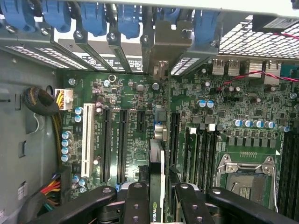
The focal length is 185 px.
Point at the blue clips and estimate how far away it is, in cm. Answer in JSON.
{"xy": [93, 18], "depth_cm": 9.6}
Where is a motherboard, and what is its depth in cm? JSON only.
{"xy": [233, 107], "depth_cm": 22.4}
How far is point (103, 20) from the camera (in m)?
0.100
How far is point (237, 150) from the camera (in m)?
0.227
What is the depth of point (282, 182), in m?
0.230
